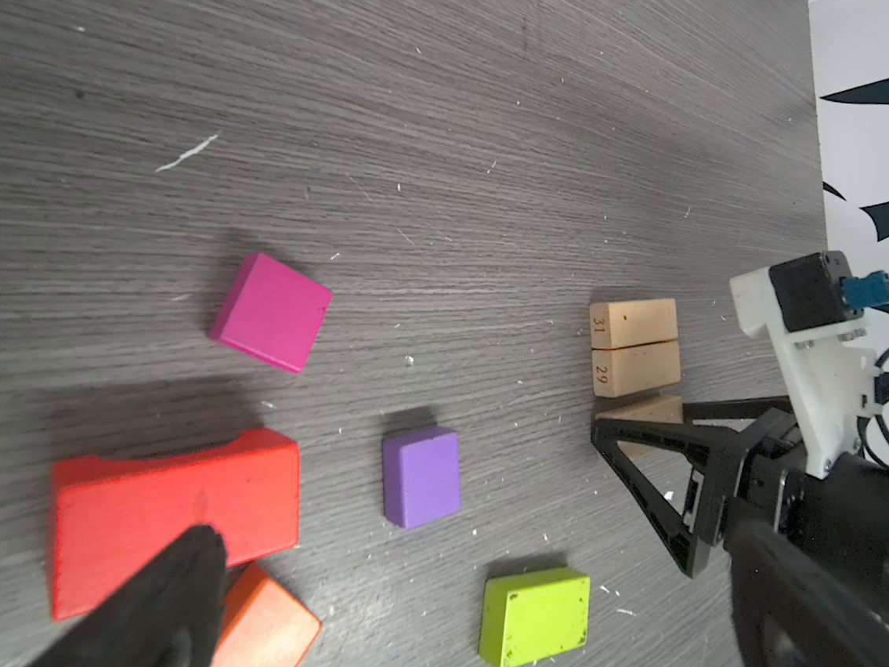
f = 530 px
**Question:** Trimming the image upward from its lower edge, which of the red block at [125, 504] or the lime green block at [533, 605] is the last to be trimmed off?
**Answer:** the red block

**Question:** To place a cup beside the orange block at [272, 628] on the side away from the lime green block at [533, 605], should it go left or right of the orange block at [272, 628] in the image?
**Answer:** left

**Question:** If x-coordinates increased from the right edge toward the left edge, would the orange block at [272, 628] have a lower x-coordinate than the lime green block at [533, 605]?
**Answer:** no

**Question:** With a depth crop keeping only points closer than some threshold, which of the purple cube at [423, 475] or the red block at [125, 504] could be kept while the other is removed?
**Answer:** the red block

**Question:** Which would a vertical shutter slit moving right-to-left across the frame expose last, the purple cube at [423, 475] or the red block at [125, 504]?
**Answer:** the red block

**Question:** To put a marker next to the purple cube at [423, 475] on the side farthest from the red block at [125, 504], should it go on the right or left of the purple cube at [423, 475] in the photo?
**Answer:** right

